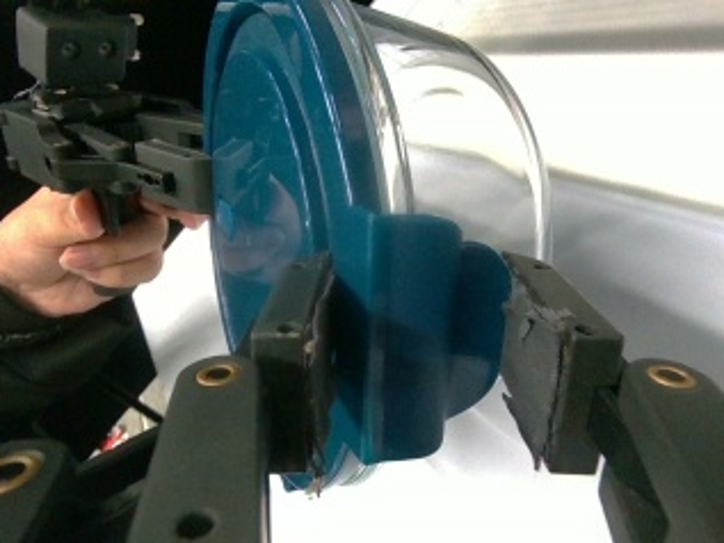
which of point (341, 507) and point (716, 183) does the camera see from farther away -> point (341, 507)
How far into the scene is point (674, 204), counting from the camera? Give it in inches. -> 8.0
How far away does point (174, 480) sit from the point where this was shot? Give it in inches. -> 1.9
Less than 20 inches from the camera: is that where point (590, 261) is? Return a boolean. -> true
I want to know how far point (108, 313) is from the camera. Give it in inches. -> 14.4
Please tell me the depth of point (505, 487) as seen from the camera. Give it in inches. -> 7.5
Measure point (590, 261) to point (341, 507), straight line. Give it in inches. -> 6.3
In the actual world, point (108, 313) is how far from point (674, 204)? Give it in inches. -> 14.2
